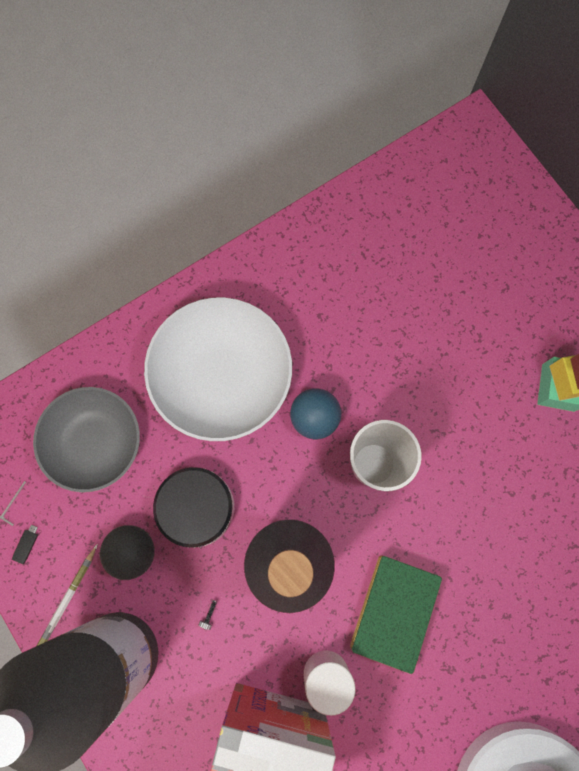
How far back from the bottle at pixel (71, 690) is the ball at pixel (127, 552) along the optical axis?
1. 45.7 cm
2. 31.2 cm
3. 21.3 cm
3. 21.3 cm
What's the camera depth reading for the cup at pixel (385, 455)?
1. 78.1 cm
2. 12.8 cm
3. 42.7 cm
4. 23.4 cm
1. 78.1 cm
How far is it from the ball at pixel (127, 552) over to the bottle at pixel (71, 690)?
1. 21.8 cm
2. 39.2 cm
1. 21.8 cm
Point (0, 671) and point (170, 264): which of them is farther from the lens?
1. point (0, 671)
2. point (170, 264)
2. point (170, 264)
I want to know how far the cup at pixel (385, 455) is from point (548, 430).
1. 9.3 cm
2. 19.0 cm
2. 19.0 cm
Of point (376, 425) and point (24, 269), which has the smaller depth?
1. point (376, 425)
2. point (24, 269)
1. point (376, 425)
Give the 3D distance separating point (24, 269) and point (0, 671).
1. 124.3 cm
2. 57.9 cm
1. 124.3 cm
